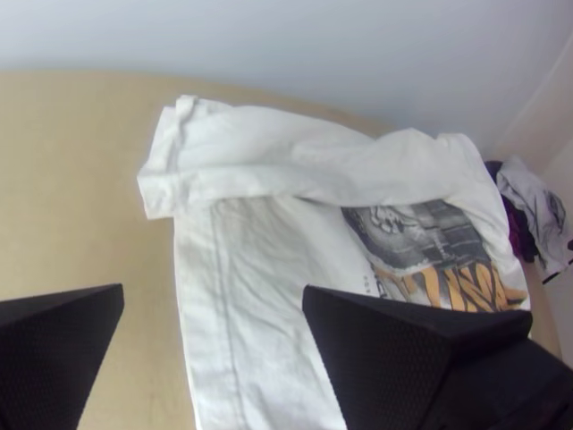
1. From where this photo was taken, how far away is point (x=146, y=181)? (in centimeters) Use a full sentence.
Point (x=146, y=181) is at a depth of 19.4 centimeters.
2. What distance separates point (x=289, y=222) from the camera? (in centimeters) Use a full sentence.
From the lens, point (x=289, y=222) is about 28.3 centimeters away.
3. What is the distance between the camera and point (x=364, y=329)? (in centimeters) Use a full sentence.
The depth of point (x=364, y=329) is 7.7 centimeters.
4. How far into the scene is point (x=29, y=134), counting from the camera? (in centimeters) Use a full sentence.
The depth of point (x=29, y=134) is 20.2 centimeters.
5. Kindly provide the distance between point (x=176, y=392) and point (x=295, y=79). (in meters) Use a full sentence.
A string stretched from point (x=176, y=392) to point (x=295, y=79) would measure 0.536 meters.
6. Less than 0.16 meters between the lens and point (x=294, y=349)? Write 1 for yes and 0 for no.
0
